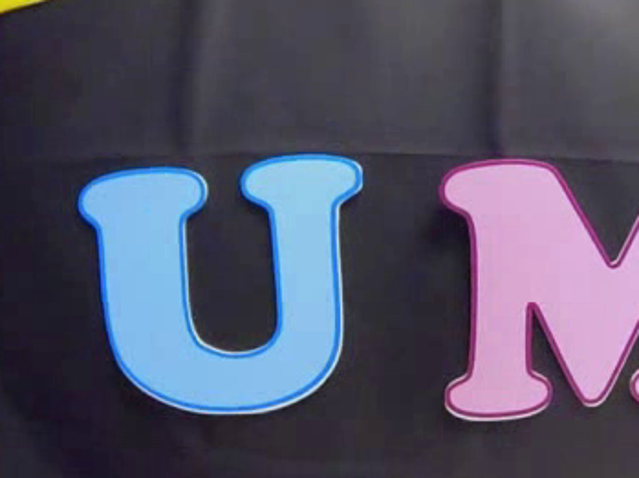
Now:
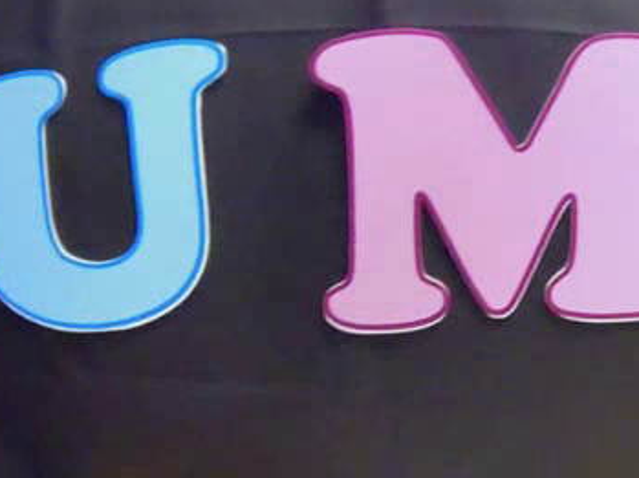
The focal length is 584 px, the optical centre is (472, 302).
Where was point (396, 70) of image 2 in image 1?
[512, 198]
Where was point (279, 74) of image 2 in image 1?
[404, 191]
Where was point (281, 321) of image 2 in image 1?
[400, 408]
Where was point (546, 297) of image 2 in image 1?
[631, 388]
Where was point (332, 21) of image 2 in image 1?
[453, 147]
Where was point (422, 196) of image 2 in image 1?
[532, 306]
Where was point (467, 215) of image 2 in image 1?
[569, 321]
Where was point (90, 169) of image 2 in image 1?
[231, 267]
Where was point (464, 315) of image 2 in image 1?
[563, 405]
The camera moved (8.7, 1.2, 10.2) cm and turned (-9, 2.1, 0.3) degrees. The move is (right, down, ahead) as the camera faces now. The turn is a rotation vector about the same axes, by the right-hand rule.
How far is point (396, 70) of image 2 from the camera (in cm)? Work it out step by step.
In image 1: (512, 198)
Lens distortion: too large to triangulate
Estimated depth ≈ 48.7 cm
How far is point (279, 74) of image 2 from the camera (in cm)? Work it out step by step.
In image 1: (404, 191)
Lens distortion: too large to triangulate
Estimated depth ≈ 47.8 cm
